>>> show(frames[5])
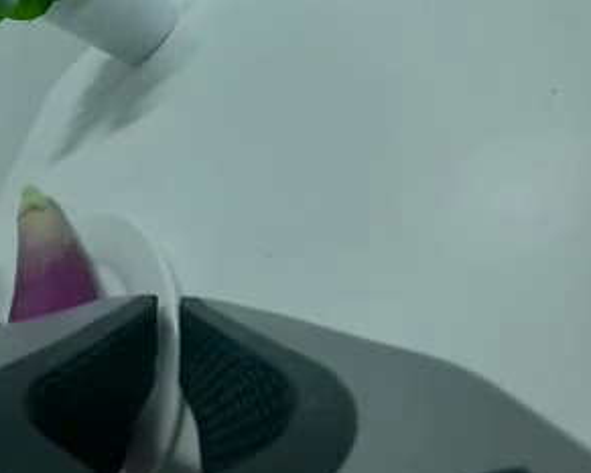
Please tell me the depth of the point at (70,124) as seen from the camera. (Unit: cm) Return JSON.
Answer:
{"answer_cm": 27}
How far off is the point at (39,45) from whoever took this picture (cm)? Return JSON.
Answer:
{"answer_cm": 82}
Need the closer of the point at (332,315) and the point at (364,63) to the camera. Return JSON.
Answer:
{"answer": "point at (332,315)"}
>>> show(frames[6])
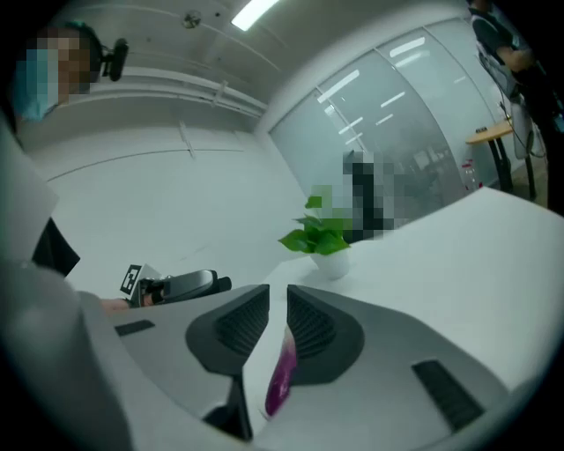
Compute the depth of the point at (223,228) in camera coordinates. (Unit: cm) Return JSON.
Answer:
{"answer_cm": 124}
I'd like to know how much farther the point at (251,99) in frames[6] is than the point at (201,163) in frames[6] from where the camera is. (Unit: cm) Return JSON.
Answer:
{"answer_cm": 29}
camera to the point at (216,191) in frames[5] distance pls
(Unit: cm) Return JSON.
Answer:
{"answer_cm": 14}
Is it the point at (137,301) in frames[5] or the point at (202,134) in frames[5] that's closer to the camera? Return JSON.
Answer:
{"answer": "point at (137,301) in frames[5]"}
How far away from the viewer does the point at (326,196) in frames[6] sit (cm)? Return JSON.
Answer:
{"answer_cm": 34}
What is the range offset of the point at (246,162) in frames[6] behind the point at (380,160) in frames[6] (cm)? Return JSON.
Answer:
{"answer_cm": 41}
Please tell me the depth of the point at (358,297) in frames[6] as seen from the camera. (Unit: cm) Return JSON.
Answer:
{"answer_cm": 23}
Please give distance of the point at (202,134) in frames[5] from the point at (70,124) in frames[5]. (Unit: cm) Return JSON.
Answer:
{"answer_cm": 25}
